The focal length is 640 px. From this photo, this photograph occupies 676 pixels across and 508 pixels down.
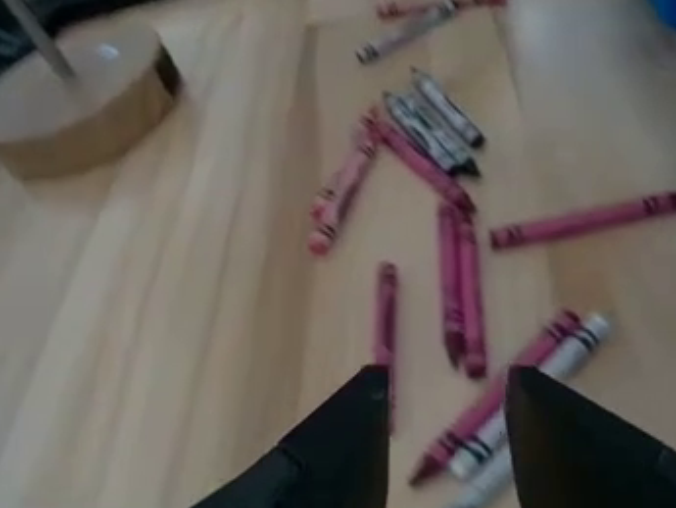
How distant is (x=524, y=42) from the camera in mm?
390

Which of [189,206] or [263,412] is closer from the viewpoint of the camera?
[263,412]

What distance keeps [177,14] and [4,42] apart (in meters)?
0.143

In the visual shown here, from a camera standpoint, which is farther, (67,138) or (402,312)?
(67,138)

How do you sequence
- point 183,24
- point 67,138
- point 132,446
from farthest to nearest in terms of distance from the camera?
point 183,24 > point 67,138 > point 132,446

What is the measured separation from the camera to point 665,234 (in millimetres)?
262

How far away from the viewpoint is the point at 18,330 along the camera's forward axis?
0.345 meters

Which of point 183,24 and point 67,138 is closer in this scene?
point 67,138

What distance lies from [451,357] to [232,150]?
0.709 ft

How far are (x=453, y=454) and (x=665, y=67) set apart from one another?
9.81 inches

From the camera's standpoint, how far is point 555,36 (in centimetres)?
38.6

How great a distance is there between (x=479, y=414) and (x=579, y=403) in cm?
14.6

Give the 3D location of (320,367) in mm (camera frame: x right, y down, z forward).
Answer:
(-7, 48, 270)

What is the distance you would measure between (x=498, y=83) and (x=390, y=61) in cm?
8.2

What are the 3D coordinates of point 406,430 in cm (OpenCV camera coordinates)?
(2.6, 6.7, 23.7)

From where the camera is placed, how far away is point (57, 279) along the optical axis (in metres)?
0.366

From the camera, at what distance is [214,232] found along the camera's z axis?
0.354 meters

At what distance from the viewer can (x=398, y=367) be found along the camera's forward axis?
0.257m

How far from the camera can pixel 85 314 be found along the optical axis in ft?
1.109

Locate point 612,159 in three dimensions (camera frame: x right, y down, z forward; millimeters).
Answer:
(134, -46, 301)

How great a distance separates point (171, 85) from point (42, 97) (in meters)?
0.086

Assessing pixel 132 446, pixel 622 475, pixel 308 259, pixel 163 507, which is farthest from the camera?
pixel 308 259

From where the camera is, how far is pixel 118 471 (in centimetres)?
26.5
